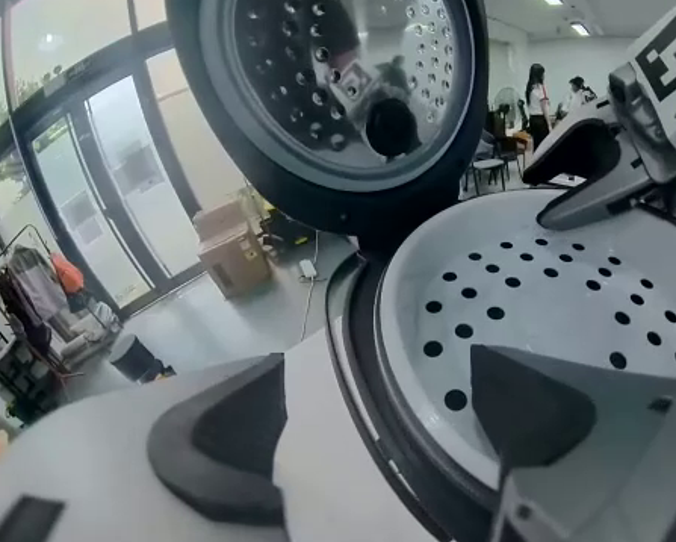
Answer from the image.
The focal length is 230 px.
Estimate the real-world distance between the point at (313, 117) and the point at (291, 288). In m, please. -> 1.82
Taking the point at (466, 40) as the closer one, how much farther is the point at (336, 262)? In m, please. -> 1.85
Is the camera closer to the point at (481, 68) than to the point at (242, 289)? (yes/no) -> yes
